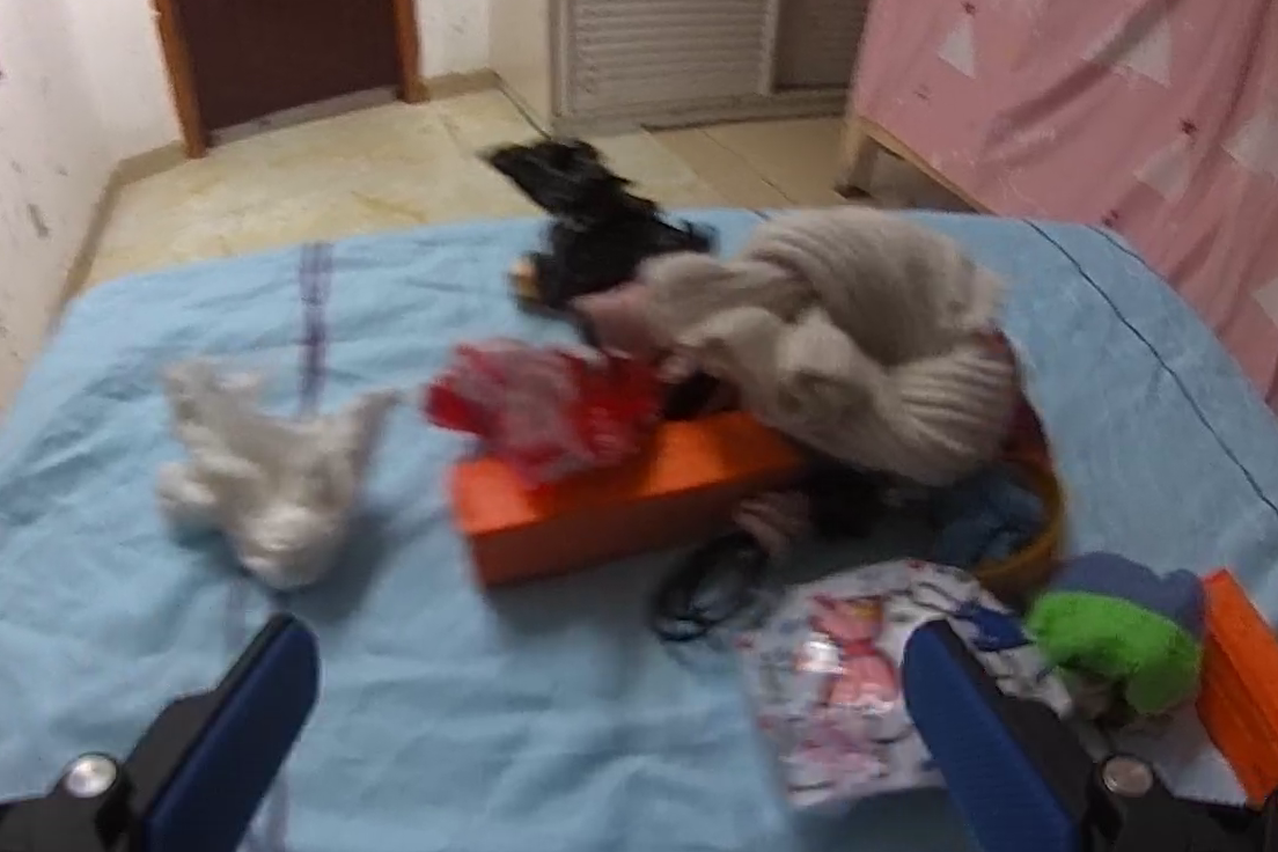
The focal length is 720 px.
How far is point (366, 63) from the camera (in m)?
2.191
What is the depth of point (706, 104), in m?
2.164
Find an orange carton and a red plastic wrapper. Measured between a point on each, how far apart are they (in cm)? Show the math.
Orange carton: pixel (677, 491), depth ~ 17.7 cm
Red plastic wrapper: pixel (555, 412), depth ~ 17.0 cm
Difference in the image plane ~ 3.6 cm
Depth difference = 17.7 - 17.0 = 0.7 cm
Straight-line distance = sqrt(difference in the image plane**2 + depth difference**2) = sqrt(3.6**2 + 0.7**2) = 3.7 cm
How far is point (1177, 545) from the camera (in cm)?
19.2
